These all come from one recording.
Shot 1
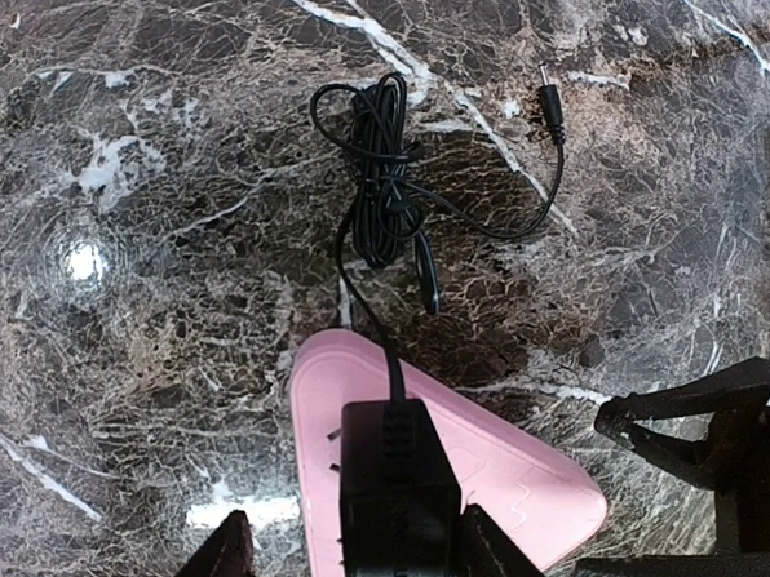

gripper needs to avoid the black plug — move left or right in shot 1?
left
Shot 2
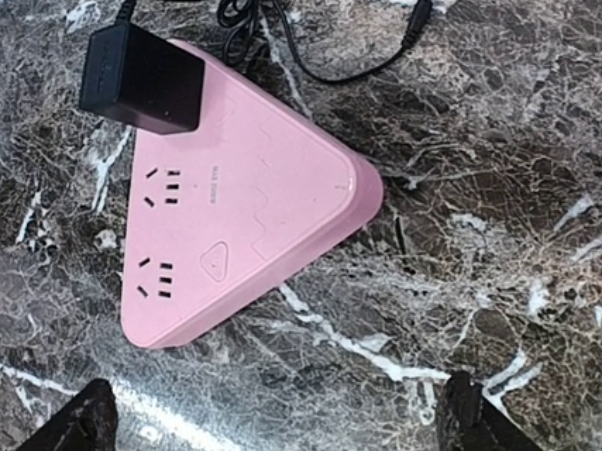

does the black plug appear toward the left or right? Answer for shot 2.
left
